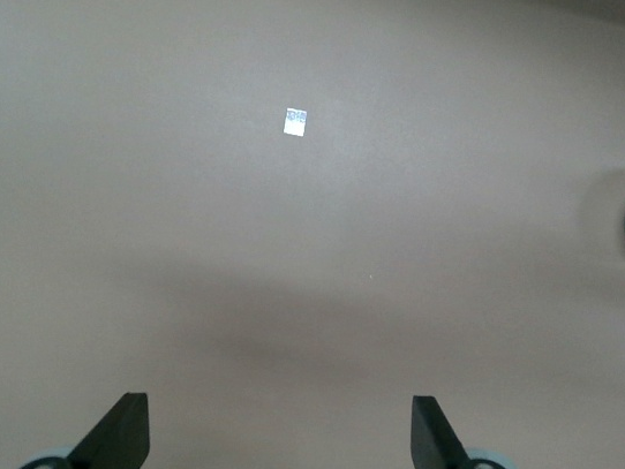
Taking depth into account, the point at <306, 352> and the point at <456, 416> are 21.8 centimetres apart.
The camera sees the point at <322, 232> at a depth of 55.7 centimetres.
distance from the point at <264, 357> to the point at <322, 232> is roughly 18.1 centimetres
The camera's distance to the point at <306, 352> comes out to 57.9 centimetres.
